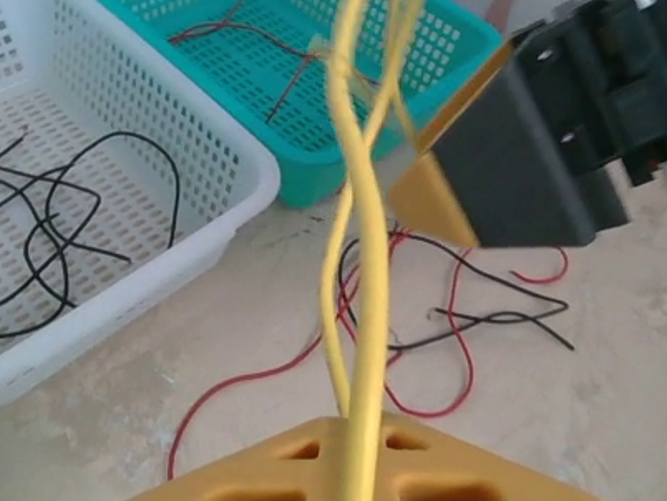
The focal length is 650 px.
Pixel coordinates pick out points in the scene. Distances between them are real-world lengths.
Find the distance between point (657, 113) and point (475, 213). approx 60 mm
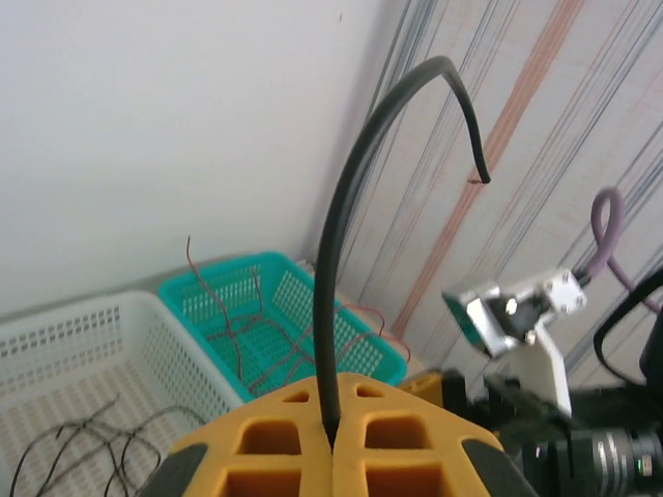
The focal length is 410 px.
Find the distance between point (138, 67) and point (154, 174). approx 159 mm
